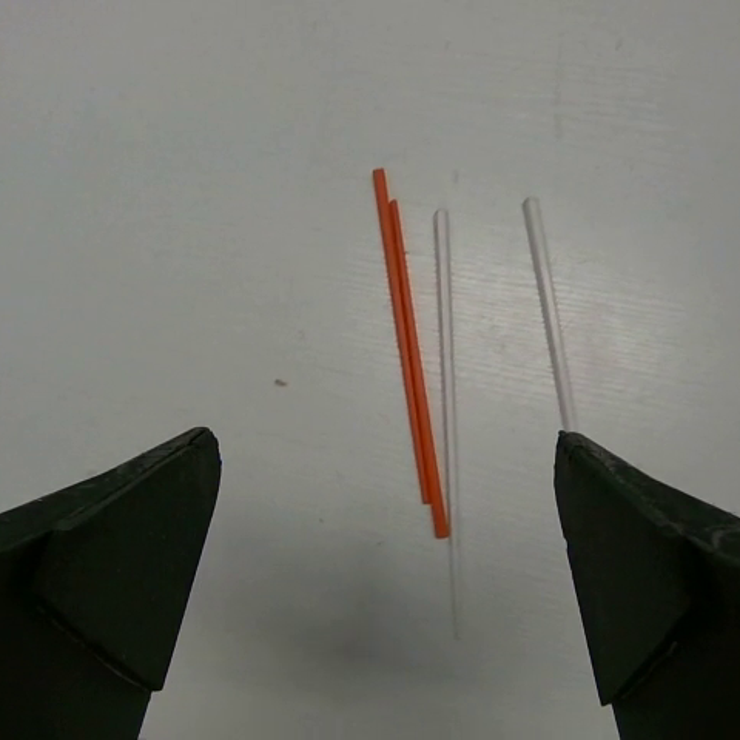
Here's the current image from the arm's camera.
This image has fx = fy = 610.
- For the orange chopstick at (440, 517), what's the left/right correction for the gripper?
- Right: 2.3 centimetres
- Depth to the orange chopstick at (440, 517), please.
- Around 32.3 centimetres
